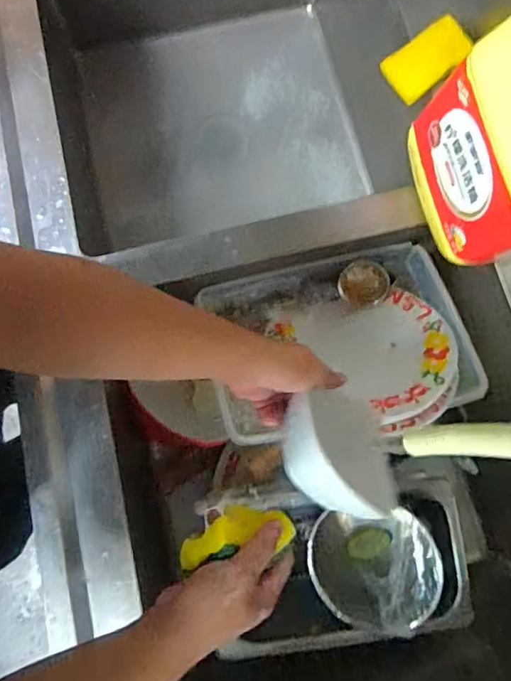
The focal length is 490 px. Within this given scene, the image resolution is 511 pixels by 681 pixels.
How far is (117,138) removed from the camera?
2.945ft

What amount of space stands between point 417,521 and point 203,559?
0.344m

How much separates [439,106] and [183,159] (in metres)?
0.549

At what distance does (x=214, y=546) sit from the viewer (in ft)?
1.547

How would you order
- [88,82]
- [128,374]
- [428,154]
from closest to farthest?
[128,374] → [428,154] → [88,82]

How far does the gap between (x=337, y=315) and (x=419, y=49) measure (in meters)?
0.380

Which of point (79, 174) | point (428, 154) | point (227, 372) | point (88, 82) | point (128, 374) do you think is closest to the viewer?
point (128, 374)

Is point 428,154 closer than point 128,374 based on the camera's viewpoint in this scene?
No

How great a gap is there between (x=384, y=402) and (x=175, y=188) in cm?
59.6

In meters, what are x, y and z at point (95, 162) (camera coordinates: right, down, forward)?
(-0.327, -0.366, 0.913)

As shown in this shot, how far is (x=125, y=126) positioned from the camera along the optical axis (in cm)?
88.9

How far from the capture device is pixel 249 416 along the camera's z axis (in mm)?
735

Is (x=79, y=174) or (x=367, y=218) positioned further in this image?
(x=79, y=174)

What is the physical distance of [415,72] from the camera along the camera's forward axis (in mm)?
631

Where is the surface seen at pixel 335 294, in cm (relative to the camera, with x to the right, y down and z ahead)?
(11.6, -8.3, 77.9)

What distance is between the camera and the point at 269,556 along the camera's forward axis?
47.0 centimetres

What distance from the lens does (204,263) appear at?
0.600 metres

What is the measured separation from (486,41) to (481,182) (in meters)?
0.130

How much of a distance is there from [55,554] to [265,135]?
0.765 metres

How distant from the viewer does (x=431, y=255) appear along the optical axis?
0.742 m

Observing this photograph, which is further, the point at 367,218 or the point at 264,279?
the point at 264,279

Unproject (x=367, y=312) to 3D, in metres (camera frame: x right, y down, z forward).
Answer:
(0.158, -0.054, 0.760)

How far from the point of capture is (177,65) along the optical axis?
0.871m
